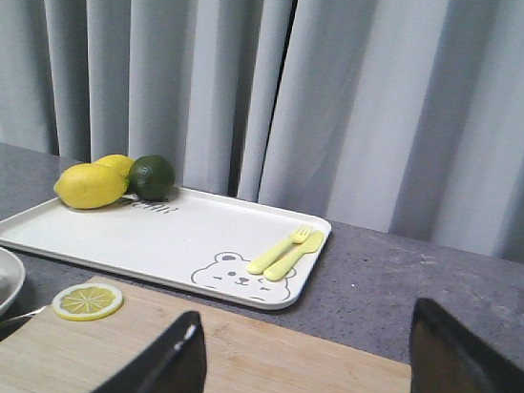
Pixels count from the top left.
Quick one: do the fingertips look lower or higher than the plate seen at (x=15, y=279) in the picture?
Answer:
lower
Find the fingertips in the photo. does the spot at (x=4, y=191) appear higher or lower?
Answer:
higher
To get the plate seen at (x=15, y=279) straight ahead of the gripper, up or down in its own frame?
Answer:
down
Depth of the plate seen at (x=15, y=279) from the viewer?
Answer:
around 43.9 centimeters
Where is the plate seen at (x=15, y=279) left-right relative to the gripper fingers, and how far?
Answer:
left 26.9 centimeters
